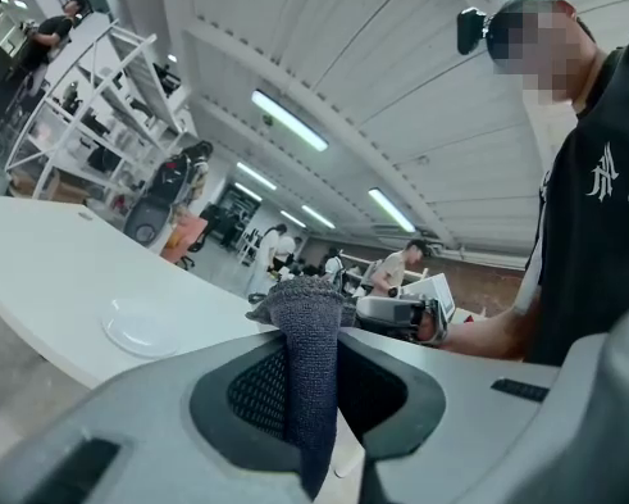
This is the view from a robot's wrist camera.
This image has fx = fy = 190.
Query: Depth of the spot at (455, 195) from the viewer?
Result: 2.56 m.
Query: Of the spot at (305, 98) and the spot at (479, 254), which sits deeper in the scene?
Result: The spot at (479, 254).
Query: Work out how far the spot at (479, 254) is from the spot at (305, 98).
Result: 3.81 m.
